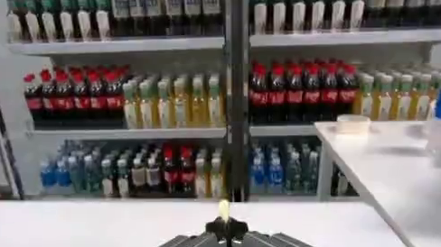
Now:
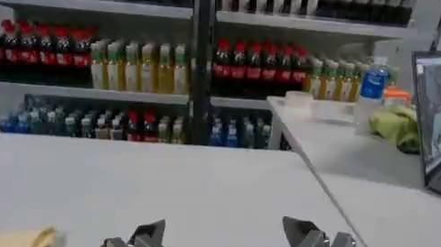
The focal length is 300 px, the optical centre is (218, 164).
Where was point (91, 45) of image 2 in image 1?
[123, 86]
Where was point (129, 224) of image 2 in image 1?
out of view
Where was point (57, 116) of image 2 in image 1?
[94, 159]
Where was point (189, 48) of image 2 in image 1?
[223, 77]
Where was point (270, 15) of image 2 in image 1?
[309, 33]
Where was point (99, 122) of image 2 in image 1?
[135, 162]
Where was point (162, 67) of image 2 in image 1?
[195, 100]
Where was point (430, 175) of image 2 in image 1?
out of view
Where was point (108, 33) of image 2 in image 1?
[140, 71]
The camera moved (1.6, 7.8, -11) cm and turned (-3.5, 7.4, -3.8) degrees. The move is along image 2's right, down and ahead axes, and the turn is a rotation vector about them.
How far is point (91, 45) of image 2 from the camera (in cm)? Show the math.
Same point in image 1: (123, 86)
Lens distortion: small
Without the rotation = (123, 86) rotated by (3.5, -7.4, 3.8) degrees = (82, 54)
Parallax in x = 82 - 91 = -9 px, too small to triangulate
Depth ~ 129.2 cm
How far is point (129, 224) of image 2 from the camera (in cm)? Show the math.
Same point in image 1: out of view, so can't triangulate
Depth ~ 39.8 cm
